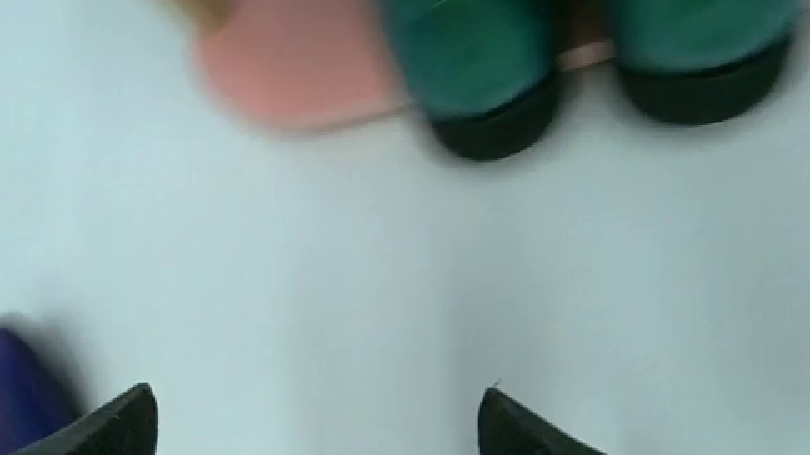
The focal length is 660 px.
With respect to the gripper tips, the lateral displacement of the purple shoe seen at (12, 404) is 18.8 centimetres left.
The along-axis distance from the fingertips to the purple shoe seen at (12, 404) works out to 13.0 centimetres.
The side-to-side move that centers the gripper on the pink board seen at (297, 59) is 1.6 centimetres left.
